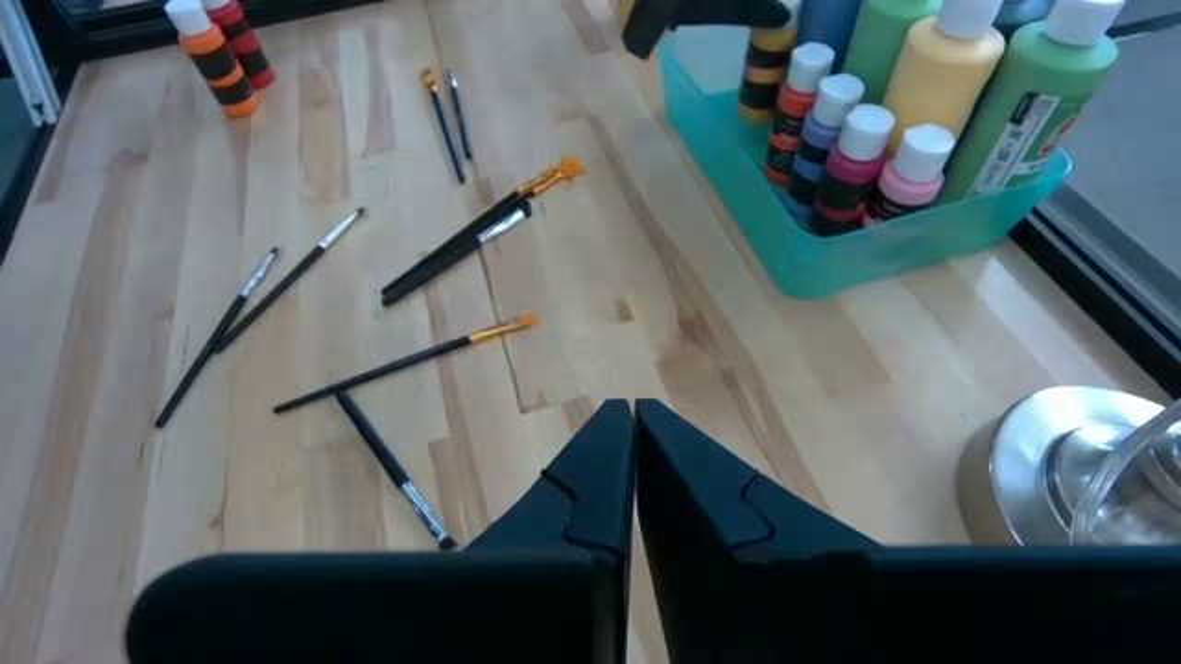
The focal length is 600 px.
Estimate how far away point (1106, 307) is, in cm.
36.6
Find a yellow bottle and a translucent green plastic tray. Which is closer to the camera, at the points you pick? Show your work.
Yellow bottle: at (953, 47), depth: about 31.6 cm
Translucent green plastic tray: at (818, 266), depth: about 36.2 cm
Compare the depths: 31.6 < 36.2
Closer: yellow bottle
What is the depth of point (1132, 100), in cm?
180.1
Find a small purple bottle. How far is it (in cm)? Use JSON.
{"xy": [842, 89], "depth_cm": 36.2}
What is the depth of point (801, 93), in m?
0.40
